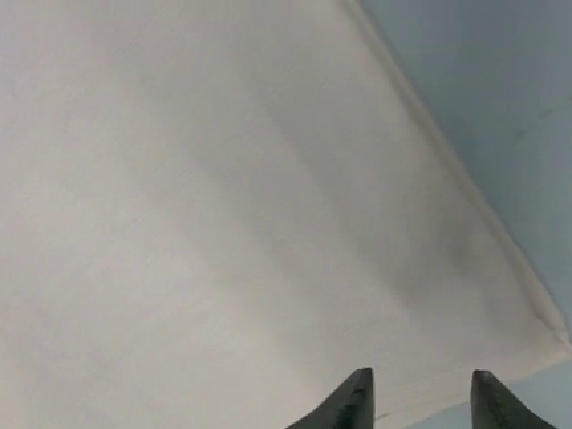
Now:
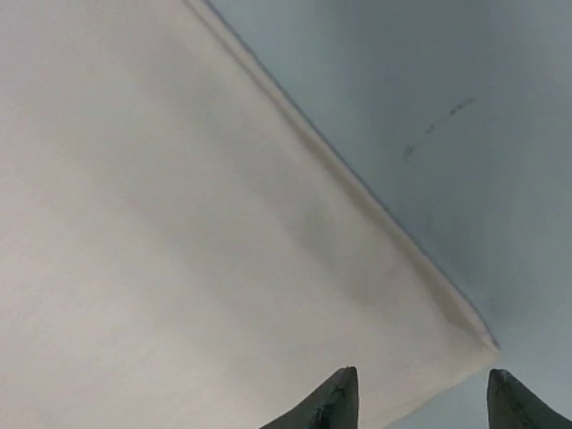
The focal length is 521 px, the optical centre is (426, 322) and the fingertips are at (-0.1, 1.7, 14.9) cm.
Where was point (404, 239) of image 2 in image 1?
[498, 224]
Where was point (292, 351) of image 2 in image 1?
[350, 326]
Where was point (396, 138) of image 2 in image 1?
[509, 121]
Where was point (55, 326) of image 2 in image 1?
[117, 274]
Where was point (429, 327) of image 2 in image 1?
[506, 317]
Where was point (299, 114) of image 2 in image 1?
[410, 85]
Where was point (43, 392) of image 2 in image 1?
[97, 337]
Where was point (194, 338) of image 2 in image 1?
[252, 302]
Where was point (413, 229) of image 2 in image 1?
[510, 214]
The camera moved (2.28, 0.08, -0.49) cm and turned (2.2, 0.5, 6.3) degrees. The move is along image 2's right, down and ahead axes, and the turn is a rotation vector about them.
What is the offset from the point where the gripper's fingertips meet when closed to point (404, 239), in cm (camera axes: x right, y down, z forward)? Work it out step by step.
Match in image 1: (498, 224)
Lens distortion: small
Corrected for the turn = (498, 224) rotated by (-2.2, -0.5, -6.3) degrees = (483, 238)
Shift in x = 483 - 404 = 79 px
Pixels from centre = 483 - 426 = 57 px
Depth = (focal length × move right - pixels from centre × move ahead) / shift = (521 × 2.28 - 57 × (-0.49)) / 79 = (1187.88 - (-27.93)) / 79 = 1215.81 / 79 = 15.4 cm
Right of the camera = (x - centre x) × depth / focal length = (404 - 426) × 15.4 / 521 = -0.7 cm
Down from the camera = (y - centre y) × depth / focal length = (239 - 322) × 15.4 / 521 = -2.5 cm
From the fingertips = (right, down, depth) - fingertips = (-0.7, -2.5, 15.4) - (-0.1, 1.7, 14.9) = (-0.6, -4.2, 0.5) cm
If I closed now, would that point be between the fingertips? no
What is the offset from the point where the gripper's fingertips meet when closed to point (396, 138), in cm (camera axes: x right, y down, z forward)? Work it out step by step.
Match in image 1: (509, 121)
Lens distortion: small
Corrected for the turn = (509, 121) rotated by (-2.2, -0.5, -6.3) degrees = (482, 136)
Shift in x = 482 - 396 = 86 px
Pixels from centre = 482 - 426 = 56 px
Depth = (focal length × move right - pixels from centre × move ahead) / shift = (521 × 2.28 - 56 × (-0.49)) / 86 = (1187.88 - (-27.44)) / 86 = 1215.32 / 86 = 14.1 cm
Right of the camera = (x - centre x) × depth / focal length = (396 - 426) × 14.1 / 521 = -0.8 cm
Down from the camera = (y - centre y) × depth / focal length = (138 - 322) × 14.1 / 521 = -5.0 cm
From the fingertips = (right, down, depth) - fingertips = (-0.8, -5.0, 14.1) - (-0.1, 1.7, 14.9) = (-0.7, -6.7, -0.8) cm
If I closed now, would that point be between the fingertips? no
